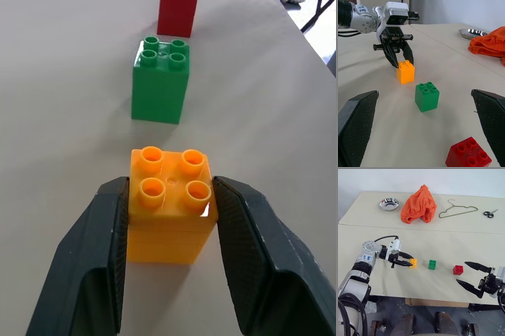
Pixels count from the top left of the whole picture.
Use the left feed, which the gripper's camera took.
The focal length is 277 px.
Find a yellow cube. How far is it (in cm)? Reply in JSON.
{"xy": [171, 203], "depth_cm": 9.4}
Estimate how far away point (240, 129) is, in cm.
17.5
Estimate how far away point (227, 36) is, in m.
0.252
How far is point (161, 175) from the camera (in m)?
0.102
